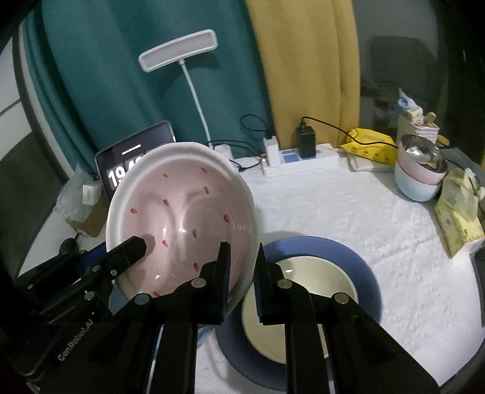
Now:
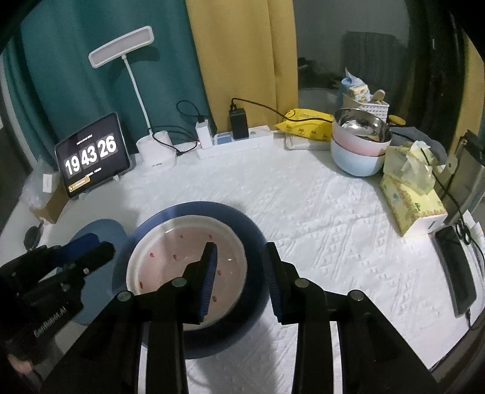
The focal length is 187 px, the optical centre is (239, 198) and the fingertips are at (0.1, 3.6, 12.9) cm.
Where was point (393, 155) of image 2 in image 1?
[450, 185]
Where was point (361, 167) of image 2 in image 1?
[421, 193]
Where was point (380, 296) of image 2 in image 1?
[434, 311]
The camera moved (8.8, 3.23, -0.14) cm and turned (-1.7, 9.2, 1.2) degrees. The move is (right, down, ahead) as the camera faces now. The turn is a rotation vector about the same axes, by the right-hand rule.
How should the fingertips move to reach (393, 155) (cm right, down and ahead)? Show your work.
In image 1: (450, 185)
Lens distortion: too large to triangulate
Estimated depth ≈ 20.7 cm
Right of the camera ≈ 23.6 cm
Down from the camera ≈ -6.6 cm
From the fingertips = (right, down, depth) - fingertips = (23.6, -6.6, 20.7) - (0.1, 3.6, 12.9) = (23.5, -10.2, 7.8) cm
Is that point where the fingertips would close? no
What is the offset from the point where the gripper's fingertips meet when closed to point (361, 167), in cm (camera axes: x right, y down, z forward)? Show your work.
In image 1: (421, 193)
Lens distortion: too large to triangulate
Estimated depth ≈ 26.9 cm
Right of the camera ≈ 21.0 cm
Down from the camera ≈ -5.2 cm
From the fingertips = (right, down, depth) - fingertips = (21.0, -5.2, 26.9) - (0.1, 3.6, 12.9) = (20.9, -8.8, 14.0) cm
Is that point where the fingertips would close? no
